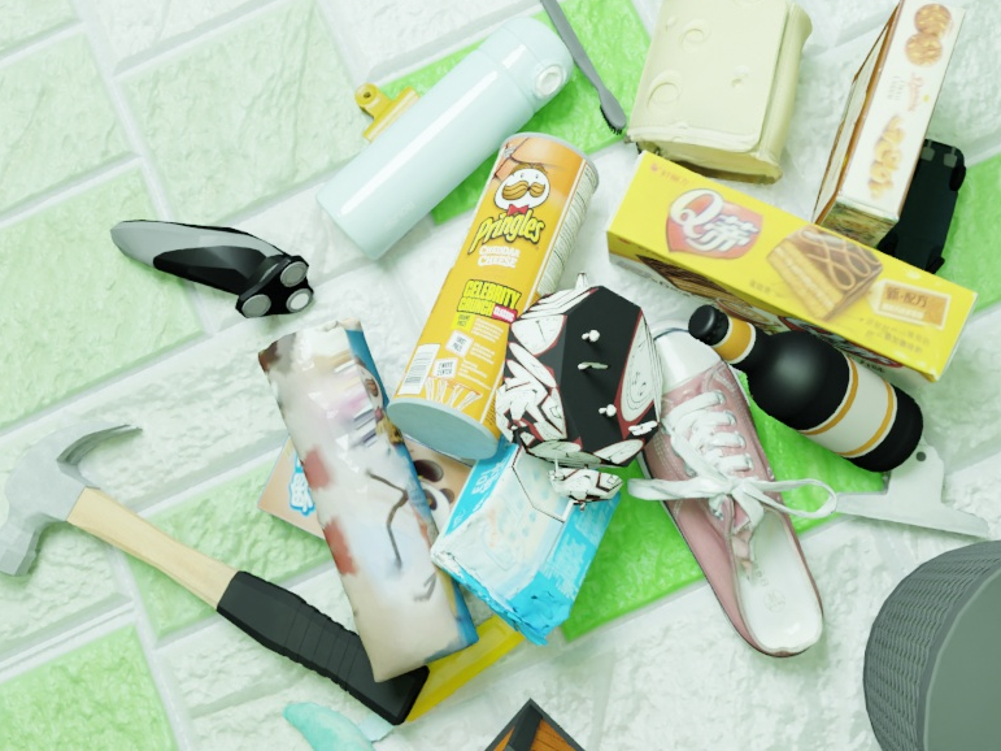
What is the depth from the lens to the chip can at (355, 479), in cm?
77.9
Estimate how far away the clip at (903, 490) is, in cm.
81.5
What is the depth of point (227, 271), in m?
0.844
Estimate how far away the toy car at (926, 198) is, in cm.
83.5
